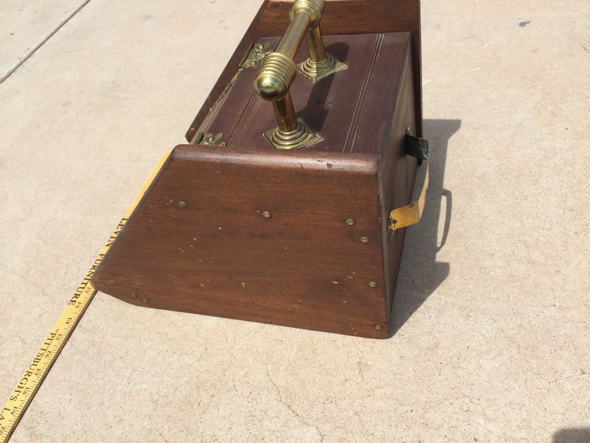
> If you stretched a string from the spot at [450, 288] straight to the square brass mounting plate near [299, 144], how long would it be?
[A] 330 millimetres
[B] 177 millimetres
[A]
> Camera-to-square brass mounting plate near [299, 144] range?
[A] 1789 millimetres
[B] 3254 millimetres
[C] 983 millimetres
[C]
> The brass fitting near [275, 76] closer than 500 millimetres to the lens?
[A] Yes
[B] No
[B]
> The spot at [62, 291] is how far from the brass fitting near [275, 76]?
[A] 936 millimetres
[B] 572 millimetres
[B]
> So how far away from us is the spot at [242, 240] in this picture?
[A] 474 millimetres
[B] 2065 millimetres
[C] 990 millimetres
[C]
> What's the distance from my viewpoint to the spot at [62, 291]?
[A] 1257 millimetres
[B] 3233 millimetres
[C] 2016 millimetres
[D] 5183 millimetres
[A]
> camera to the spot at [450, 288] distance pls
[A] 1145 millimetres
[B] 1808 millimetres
[A]
